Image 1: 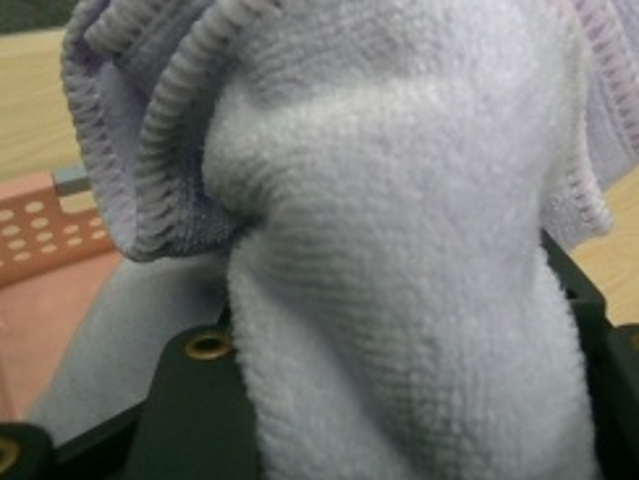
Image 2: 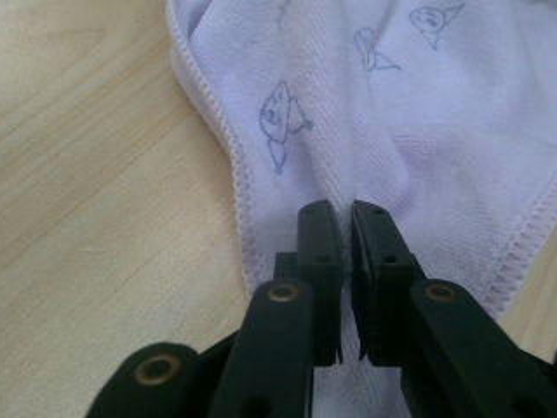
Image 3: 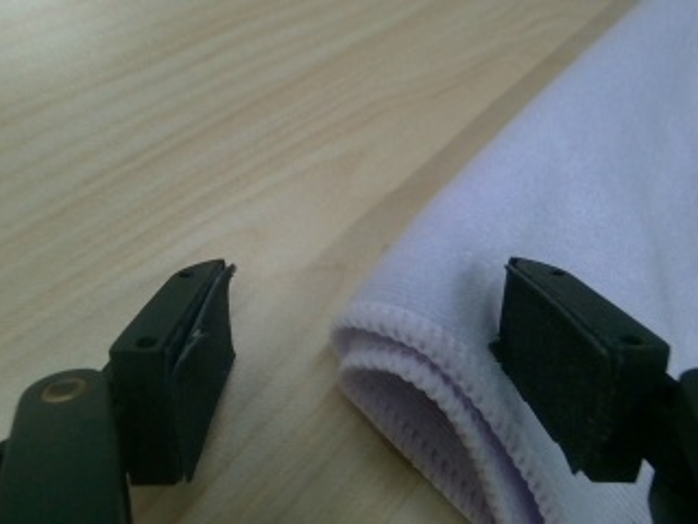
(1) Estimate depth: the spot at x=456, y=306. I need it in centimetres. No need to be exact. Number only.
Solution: 9
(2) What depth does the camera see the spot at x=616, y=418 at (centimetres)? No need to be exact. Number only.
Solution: 7
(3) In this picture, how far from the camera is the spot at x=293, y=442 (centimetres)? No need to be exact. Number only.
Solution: 10
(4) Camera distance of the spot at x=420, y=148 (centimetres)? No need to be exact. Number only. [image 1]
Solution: 6
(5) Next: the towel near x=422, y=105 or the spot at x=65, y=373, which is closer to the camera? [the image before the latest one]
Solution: spot at x=65, y=373
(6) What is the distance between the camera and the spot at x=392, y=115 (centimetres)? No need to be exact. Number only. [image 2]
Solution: 14
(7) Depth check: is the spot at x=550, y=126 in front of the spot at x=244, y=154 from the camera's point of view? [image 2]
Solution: No
